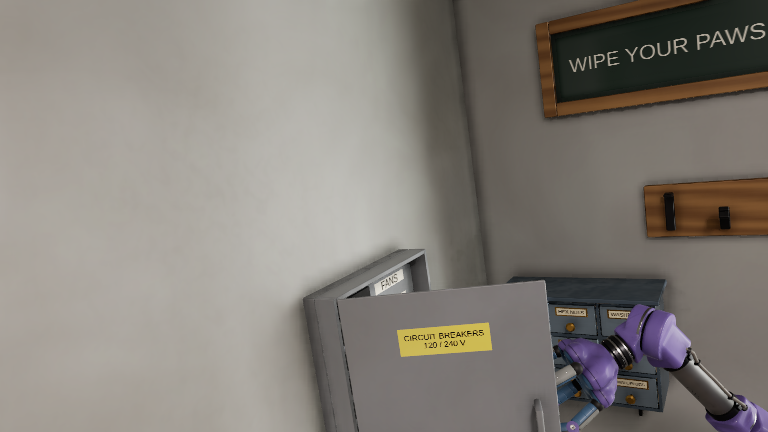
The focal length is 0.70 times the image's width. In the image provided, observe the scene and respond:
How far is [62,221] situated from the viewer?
0.661 metres

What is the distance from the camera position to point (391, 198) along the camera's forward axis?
129.3 centimetres

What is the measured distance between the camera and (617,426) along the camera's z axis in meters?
1.628

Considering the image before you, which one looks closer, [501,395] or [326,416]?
[501,395]

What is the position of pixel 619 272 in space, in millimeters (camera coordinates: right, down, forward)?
(662, 159, 1534)

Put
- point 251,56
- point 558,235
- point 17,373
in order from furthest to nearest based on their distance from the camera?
1. point 558,235
2. point 251,56
3. point 17,373

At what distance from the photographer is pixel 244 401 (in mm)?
889

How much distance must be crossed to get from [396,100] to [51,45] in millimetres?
803

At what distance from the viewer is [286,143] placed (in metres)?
0.998

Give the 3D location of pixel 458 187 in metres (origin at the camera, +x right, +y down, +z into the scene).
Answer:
(0.220, -0.084, 1.608)

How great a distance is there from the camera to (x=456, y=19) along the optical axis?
1.632 m

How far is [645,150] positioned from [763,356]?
601 millimetres

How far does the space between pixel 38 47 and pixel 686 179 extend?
1.408 meters

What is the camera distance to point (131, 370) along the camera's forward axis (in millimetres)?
728

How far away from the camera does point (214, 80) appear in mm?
865

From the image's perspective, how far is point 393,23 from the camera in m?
1.335

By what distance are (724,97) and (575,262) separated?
1.866ft

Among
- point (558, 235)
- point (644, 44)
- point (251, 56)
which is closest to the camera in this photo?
point (251, 56)

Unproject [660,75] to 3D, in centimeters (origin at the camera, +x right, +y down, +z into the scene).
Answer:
(69.6, -35.4, 137.2)

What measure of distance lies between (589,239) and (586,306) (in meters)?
0.221

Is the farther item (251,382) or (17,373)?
(251,382)

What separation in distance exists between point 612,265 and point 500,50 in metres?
0.693
